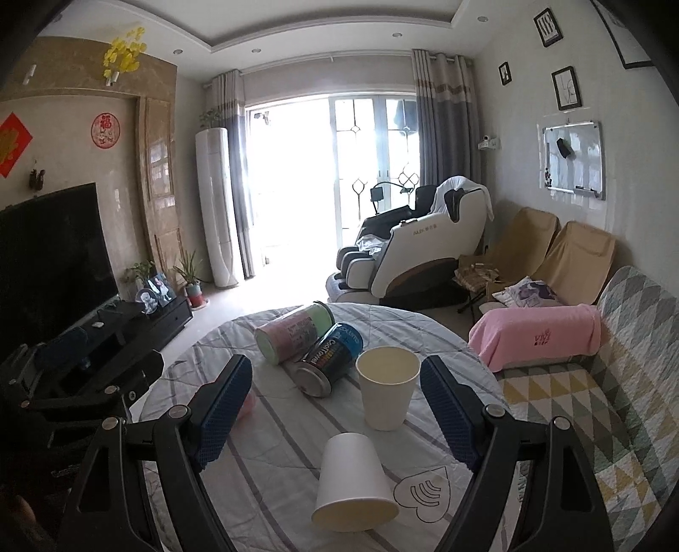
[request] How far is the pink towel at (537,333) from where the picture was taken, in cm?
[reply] It's about 70 cm away.
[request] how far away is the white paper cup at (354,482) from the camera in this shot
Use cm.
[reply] I'd say 17 cm.
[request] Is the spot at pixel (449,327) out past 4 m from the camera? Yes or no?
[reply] No
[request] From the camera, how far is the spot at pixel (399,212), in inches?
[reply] That's 85 in.
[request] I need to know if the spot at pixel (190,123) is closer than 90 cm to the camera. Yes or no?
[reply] No
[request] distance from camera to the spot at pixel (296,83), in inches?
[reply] It's 85 in away.
